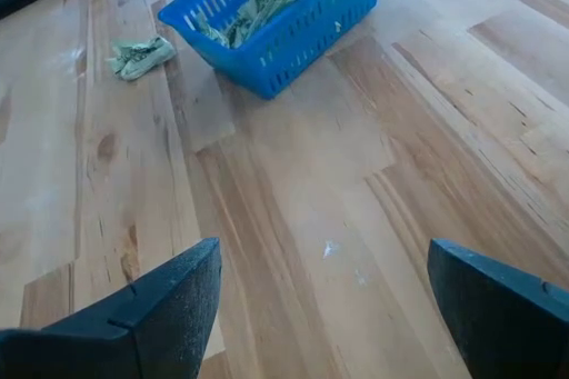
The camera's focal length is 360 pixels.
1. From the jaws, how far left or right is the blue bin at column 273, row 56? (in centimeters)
left by 2.8
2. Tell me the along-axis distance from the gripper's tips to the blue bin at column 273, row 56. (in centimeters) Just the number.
17.2
